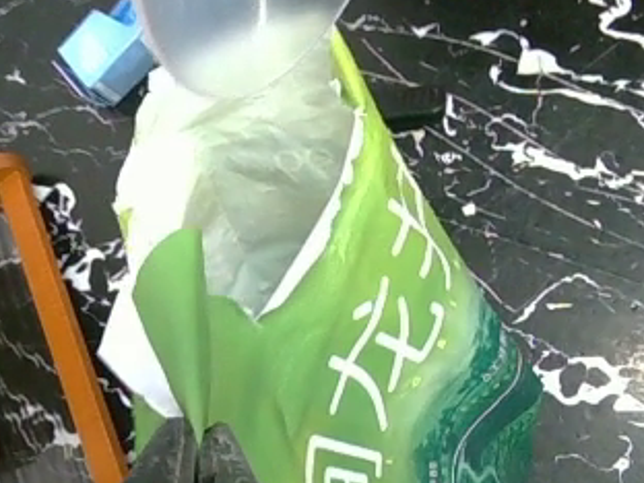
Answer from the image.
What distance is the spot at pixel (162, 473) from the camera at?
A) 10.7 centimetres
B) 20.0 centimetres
A
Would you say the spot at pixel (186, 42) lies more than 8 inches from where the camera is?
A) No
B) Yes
A
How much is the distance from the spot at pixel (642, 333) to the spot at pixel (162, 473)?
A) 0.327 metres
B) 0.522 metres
A
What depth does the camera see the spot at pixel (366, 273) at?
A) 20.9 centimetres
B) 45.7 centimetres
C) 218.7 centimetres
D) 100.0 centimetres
A
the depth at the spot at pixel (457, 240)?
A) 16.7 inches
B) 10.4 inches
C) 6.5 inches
A
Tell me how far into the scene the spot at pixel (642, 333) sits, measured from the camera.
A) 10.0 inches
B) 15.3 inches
B
